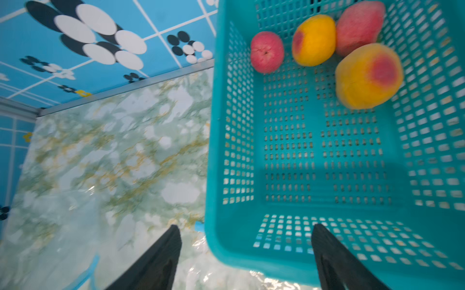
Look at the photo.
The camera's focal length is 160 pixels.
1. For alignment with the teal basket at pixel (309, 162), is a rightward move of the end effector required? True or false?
true
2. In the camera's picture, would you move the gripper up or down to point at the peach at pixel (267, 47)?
up
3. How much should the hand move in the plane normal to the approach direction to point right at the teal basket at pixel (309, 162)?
10.2 centimeters to the right and 5.1 centimeters down
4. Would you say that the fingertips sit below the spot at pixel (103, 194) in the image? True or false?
true
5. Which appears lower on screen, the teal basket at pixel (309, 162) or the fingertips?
the fingertips
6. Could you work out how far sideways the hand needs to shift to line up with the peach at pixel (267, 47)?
3.8 centimeters to the right
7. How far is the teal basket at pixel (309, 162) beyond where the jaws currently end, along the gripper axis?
around 15.0 centimeters
